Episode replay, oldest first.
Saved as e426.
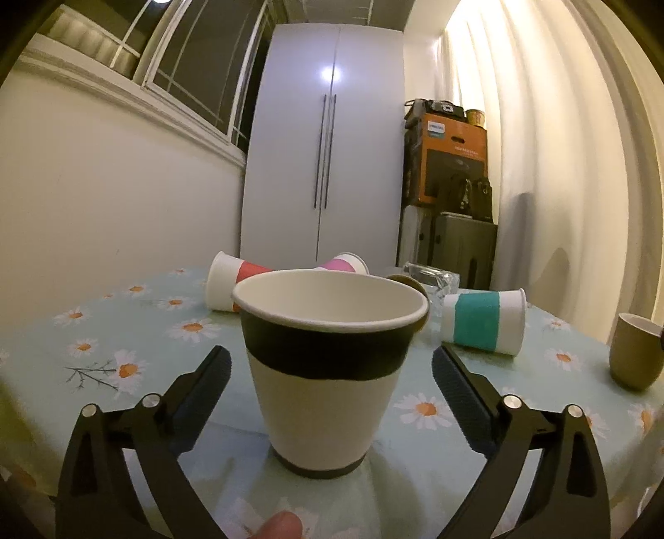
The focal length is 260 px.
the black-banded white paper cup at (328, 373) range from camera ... 0.072 metres.
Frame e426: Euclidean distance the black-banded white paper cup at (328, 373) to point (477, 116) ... 1.607 metres.
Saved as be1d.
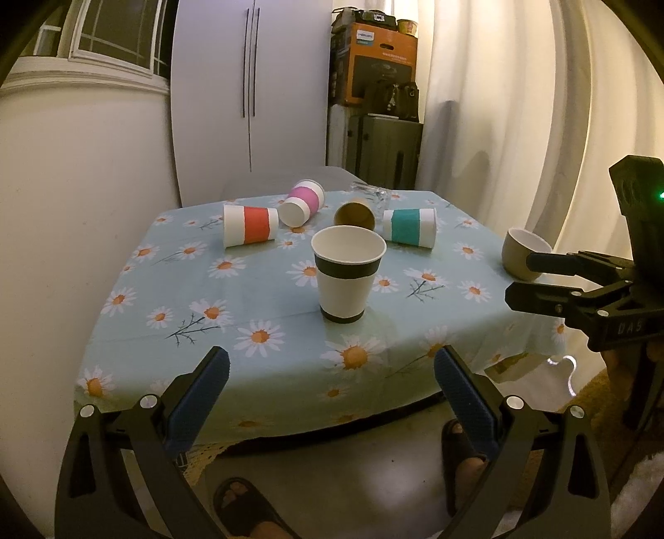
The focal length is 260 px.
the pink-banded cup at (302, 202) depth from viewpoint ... 0.447 metres.
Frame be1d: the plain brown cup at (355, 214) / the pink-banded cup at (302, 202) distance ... 0.100 metres.
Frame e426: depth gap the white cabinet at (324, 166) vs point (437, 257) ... 0.352 metres.
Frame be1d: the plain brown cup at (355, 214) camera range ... 0.427 metres.
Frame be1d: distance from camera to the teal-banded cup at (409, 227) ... 0.402 metres.
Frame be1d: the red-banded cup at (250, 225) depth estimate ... 0.381 metres.
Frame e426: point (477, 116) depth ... 1.079 metres.
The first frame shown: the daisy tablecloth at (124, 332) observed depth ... 0.198 metres.
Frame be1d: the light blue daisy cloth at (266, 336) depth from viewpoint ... 0.262 metres.
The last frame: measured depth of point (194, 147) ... 1.266 metres.
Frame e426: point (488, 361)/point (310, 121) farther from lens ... Point (310, 121).
